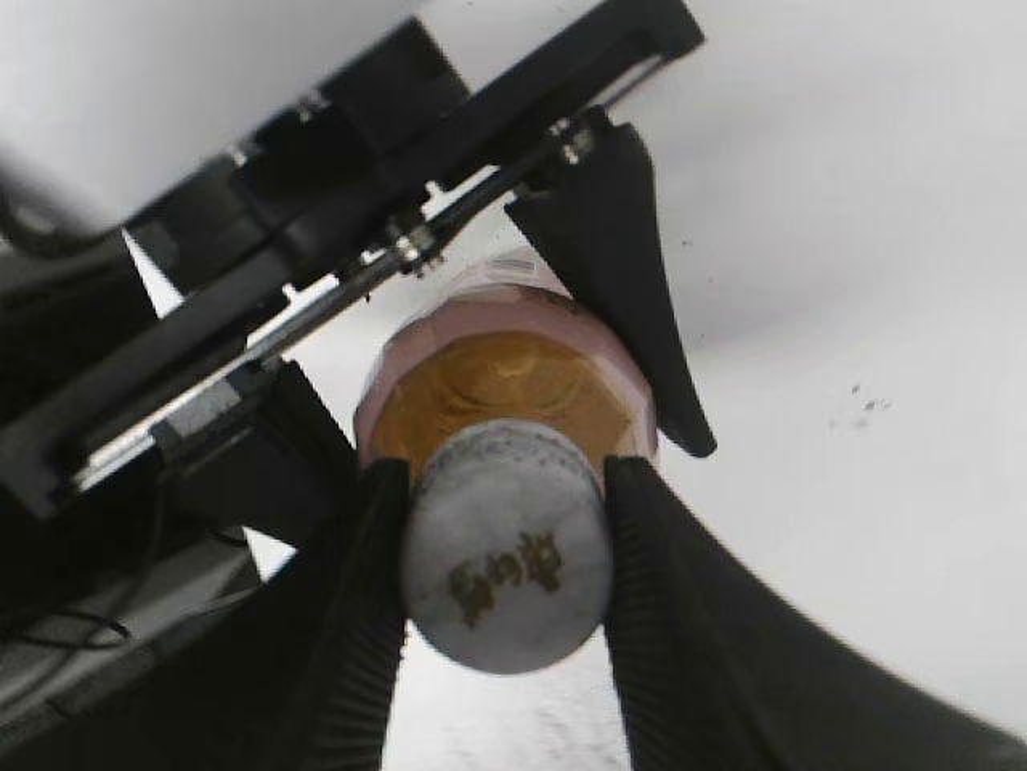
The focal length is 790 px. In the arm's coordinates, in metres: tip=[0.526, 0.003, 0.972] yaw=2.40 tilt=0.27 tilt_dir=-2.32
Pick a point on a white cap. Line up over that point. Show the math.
White cap: pixel (506, 546)
Where the gripper would land: (509, 521)
Error right in the image ≈ 0.000 m
Error up in the image ≈ 0.005 m, after correcting for the viewing angle (in raw pixels, the point is below the landing spot)
Image right, in the arm's axes = (cos(yaw), sin(yaw)) = (cos(2.40), sin(2.40)) = (-0.737, 0.675)
Image up, in the arm's axes = (-sin(yaw), cos(yaw)) = (-0.675, -0.737)
Move = error right × image right + error up × image up = 0.000 × (-0.737, 0.675) + 0.005 × (-0.675, -0.737) = (-0.003, -0.004) m
Target = tip + move = (0.526, 0.003) + (-0.003, -0.004) = (0.523, -0.001) m
Distance to move = √((-0.003)² + (-0.004)²) = 0.005 m
Lined up before the move (within 0.02 m)? 0.005 < 0.02, so yes
